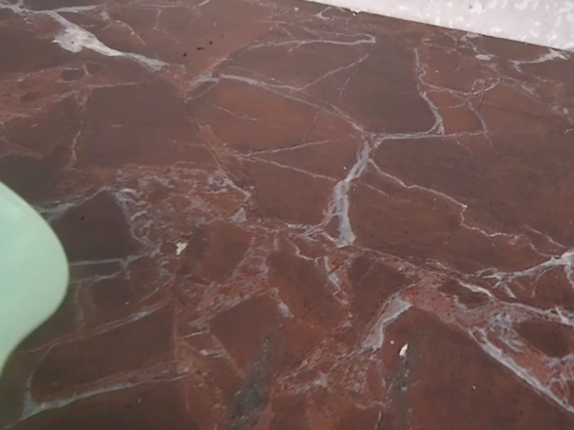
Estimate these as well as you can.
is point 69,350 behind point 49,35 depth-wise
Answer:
no
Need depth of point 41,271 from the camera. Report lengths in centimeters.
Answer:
approx. 15.3 cm
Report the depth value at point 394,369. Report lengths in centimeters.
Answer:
approx. 19.7 cm
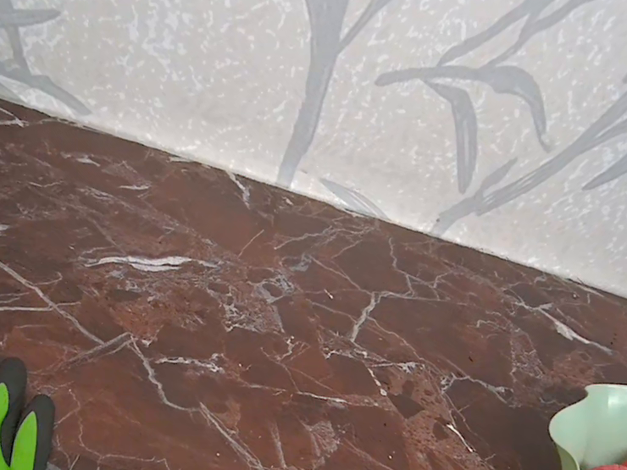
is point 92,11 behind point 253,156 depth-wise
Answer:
no
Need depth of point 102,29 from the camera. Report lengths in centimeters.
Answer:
approx. 62.1 cm
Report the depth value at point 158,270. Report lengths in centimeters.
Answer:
approx. 49.7 cm
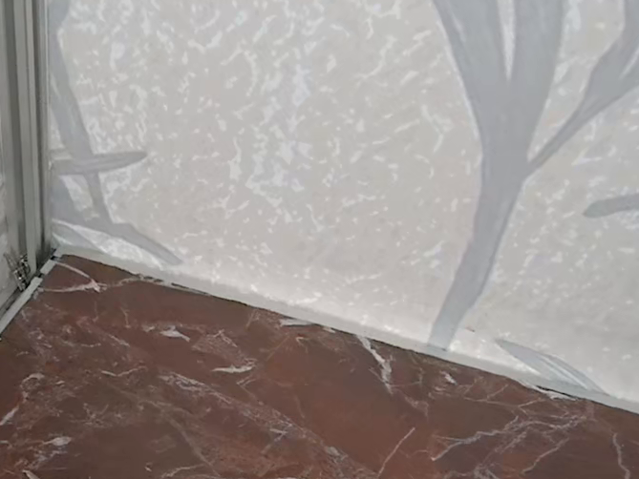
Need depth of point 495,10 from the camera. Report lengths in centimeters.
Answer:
approx. 49.9 cm
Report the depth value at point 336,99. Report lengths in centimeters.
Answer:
approx. 53.0 cm
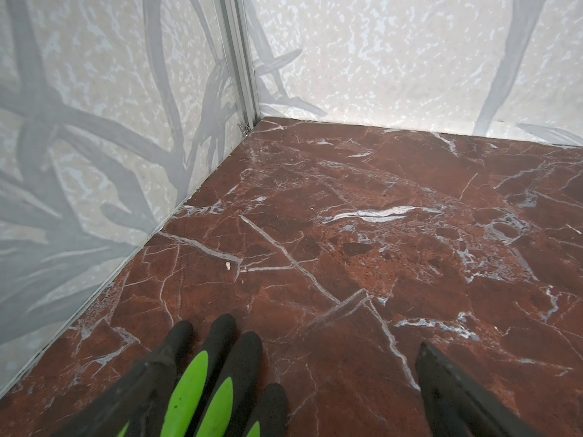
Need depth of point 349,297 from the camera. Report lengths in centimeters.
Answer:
approx. 19.9 cm
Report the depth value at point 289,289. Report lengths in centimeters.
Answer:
approx. 20.9 cm
